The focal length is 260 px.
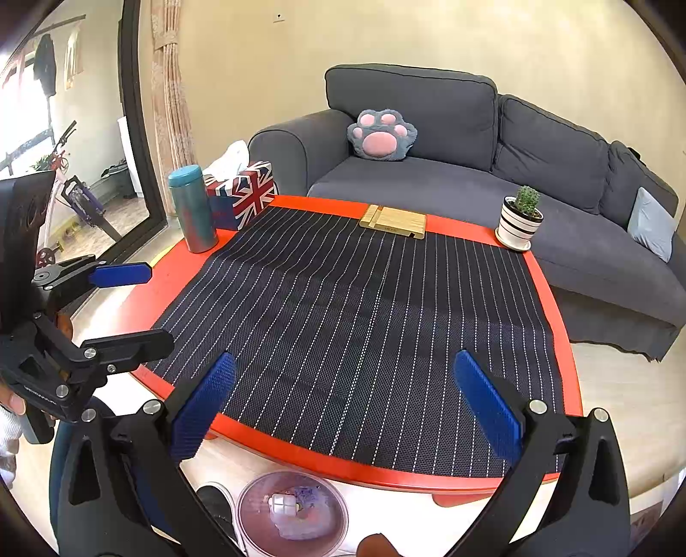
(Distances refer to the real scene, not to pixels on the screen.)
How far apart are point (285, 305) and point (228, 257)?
0.157m

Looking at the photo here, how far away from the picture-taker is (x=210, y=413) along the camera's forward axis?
0.076 meters

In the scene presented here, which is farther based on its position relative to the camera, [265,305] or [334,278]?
[334,278]

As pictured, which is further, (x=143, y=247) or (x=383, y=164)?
(x=143, y=247)

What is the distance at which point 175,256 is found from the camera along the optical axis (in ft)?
1.446

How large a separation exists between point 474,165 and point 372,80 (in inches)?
23.23

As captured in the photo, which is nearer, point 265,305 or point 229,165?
point 265,305

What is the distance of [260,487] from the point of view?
0.388 metres

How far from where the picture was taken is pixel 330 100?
1.039 meters

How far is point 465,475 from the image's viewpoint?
0.601 feet

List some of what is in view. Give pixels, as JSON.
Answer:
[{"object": "trash", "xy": [285, 506]}]

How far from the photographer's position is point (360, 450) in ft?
0.698

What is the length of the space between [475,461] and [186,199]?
0.546 m

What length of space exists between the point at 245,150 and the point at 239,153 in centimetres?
1.9

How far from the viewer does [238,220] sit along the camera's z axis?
493 millimetres

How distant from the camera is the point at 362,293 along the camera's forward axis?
36.5 cm

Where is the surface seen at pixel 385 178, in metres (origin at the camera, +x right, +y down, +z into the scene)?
(0.139, -0.328, 0.822)

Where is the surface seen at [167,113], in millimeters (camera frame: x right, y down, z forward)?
(-906, -849, 941)
